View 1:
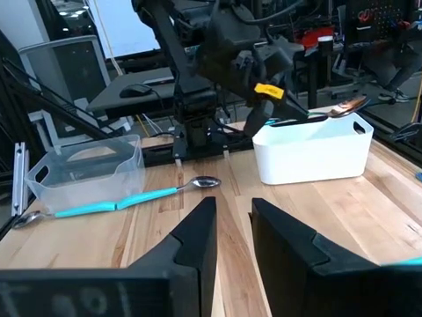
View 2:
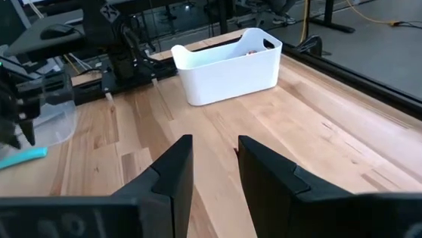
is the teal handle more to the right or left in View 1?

Left.

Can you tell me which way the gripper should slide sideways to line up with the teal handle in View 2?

Left.

